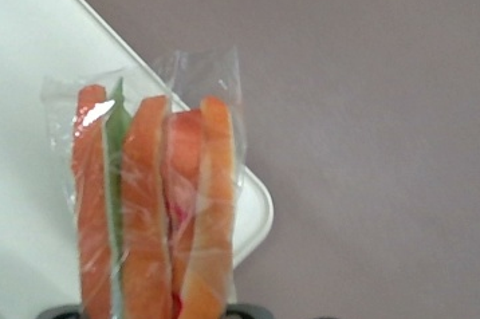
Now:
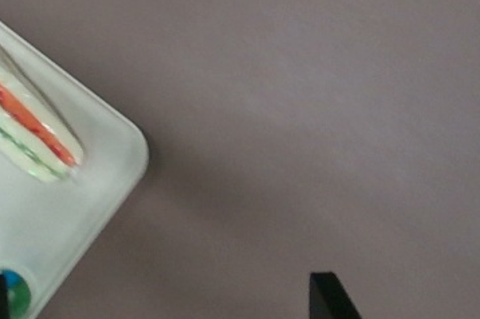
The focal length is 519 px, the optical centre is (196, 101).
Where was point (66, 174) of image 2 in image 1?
hidden
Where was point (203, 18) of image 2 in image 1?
[344, 86]
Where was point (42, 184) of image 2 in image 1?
hidden
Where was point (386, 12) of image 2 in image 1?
out of view
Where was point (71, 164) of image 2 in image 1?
hidden
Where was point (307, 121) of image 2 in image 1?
[435, 207]
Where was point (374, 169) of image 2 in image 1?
out of view
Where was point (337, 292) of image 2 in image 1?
on the gripper
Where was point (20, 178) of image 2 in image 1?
hidden
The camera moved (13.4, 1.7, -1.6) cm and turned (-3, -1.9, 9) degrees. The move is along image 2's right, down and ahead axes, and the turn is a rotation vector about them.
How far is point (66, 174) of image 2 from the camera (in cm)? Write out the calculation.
Match in image 1: hidden, so can't triangulate
Estimated depth: about 46.9 cm
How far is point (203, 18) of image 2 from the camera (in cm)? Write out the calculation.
Match in image 1: (344, 86)
Lens distortion: small
With the camera's turn undone = (344, 86) rotated by (3, 1.9, -9) degrees = (357, 34)
Disparity in x = 357 - 203 = 154 px
Pixels from centre = 357 - 196 = 161 px
Depth = (focal length * move right - pixels from centre * move ahead) / disparity = (519 * 13.4 - 161 * (-1.6)) / 154 = (6954.6 - (-257.6)) / 154 = 7212.2 / 154 = 46.8 cm
